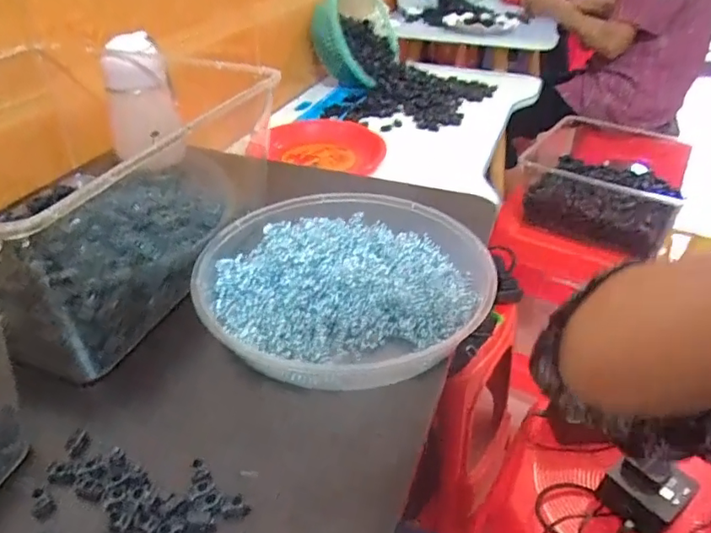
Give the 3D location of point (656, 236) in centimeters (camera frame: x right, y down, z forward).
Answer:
(53.7, -5.3, 96.3)

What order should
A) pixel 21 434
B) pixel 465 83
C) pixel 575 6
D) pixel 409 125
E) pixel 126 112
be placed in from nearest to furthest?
pixel 21 434 → pixel 126 112 → pixel 409 125 → pixel 465 83 → pixel 575 6

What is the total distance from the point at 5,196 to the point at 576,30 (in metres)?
1.530

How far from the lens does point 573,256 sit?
1.010 m

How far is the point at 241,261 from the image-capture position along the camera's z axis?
477mm

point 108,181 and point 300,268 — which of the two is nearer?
point 108,181

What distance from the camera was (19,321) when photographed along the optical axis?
1.228 feet

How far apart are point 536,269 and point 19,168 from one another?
33.05 inches

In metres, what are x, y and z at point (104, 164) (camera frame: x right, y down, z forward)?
(-0.300, -0.121, 0.645)

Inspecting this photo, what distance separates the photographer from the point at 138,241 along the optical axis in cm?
40.4

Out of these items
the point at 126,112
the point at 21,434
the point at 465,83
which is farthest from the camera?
the point at 465,83

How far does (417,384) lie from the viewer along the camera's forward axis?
381mm

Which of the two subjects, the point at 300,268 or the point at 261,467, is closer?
the point at 261,467

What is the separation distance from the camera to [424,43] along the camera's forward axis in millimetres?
1430

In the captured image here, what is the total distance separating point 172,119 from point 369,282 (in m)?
0.348

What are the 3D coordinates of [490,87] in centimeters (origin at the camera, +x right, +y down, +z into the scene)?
(30.6, -40.6, 122.4)

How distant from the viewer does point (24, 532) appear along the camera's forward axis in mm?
298

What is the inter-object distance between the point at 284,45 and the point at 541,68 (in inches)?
46.07

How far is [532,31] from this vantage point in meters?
1.493

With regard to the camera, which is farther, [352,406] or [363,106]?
[363,106]

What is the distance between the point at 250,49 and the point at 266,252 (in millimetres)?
1011

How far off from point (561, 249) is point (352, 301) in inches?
28.71

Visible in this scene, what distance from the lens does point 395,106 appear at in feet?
3.663
